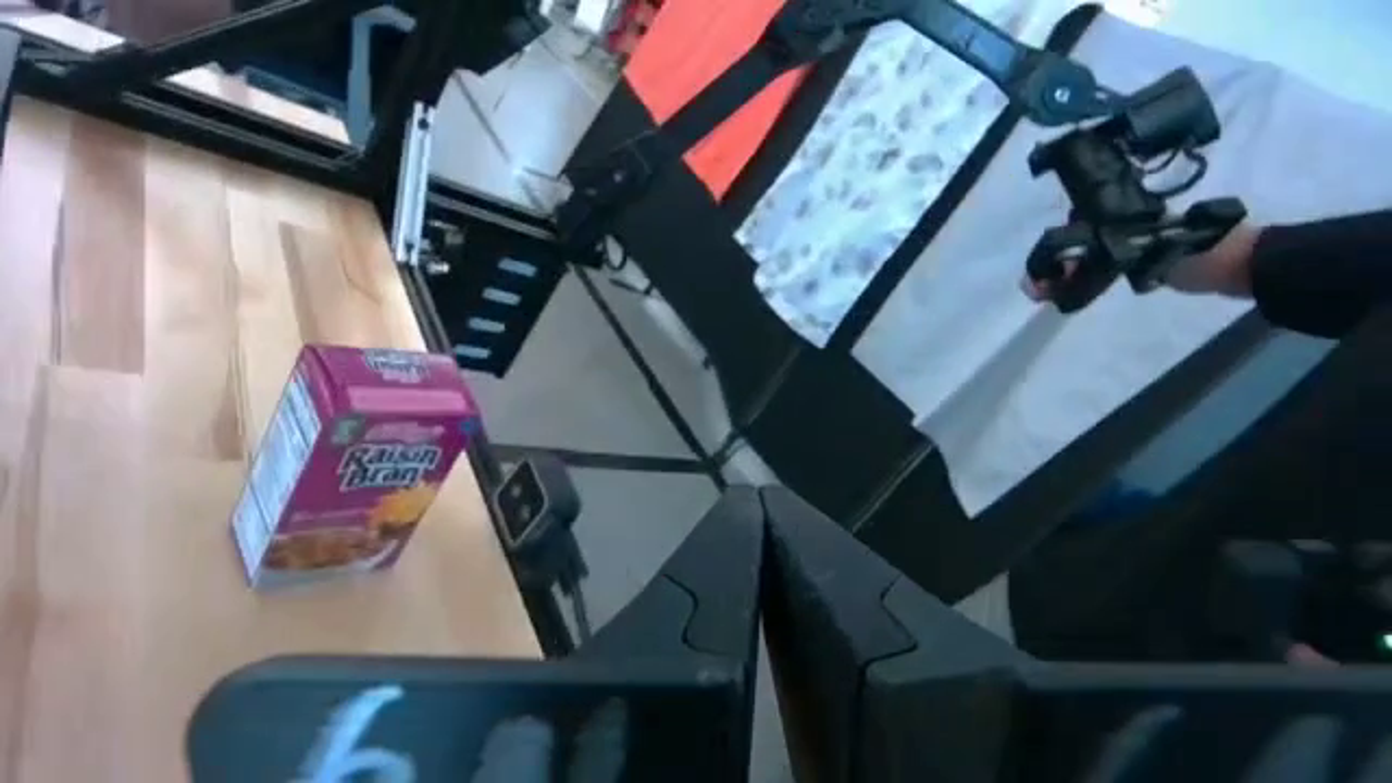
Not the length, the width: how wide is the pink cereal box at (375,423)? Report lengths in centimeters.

I'd say 8 cm.

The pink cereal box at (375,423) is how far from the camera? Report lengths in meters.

About 0.30 m from the camera.

